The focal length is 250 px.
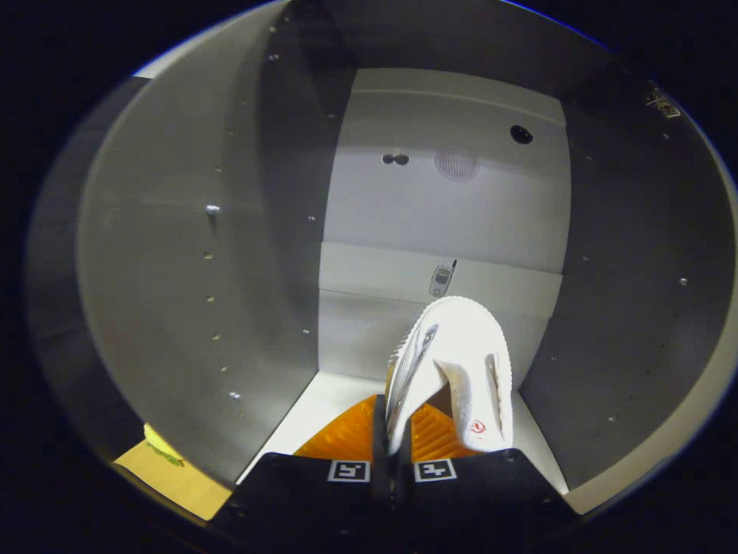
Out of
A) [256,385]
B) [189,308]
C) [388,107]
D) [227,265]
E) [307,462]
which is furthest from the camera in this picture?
[388,107]

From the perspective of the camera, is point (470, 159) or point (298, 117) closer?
point (298, 117)

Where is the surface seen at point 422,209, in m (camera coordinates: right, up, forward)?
(0.066, 0.099, 0.305)

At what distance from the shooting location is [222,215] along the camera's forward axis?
14.9 centimetres

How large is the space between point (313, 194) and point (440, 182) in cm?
15.9

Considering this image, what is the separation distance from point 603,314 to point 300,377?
0.386m

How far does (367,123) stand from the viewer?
284mm

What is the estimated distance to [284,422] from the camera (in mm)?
250

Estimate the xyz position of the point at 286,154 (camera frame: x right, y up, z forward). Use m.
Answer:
(-0.080, 0.131, 0.202)

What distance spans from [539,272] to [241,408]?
398mm

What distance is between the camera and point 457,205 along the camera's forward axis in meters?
0.296

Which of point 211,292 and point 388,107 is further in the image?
point 388,107

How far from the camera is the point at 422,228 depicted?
310 millimetres

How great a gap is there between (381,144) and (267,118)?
0.176 m

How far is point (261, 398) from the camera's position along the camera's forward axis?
0.715 feet

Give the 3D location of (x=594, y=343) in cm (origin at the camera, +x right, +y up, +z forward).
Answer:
(24.0, -8.0, 18.0)

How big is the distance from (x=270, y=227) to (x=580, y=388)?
1.233 feet

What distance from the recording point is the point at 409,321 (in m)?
0.335

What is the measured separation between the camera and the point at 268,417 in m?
0.228

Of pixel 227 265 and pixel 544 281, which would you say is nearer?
pixel 227 265

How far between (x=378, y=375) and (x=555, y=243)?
1.141 feet

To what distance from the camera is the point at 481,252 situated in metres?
0.304

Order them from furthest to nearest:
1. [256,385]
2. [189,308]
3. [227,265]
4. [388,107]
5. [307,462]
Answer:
1. [388,107]
2. [256,385]
3. [227,265]
4. [189,308]
5. [307,462]
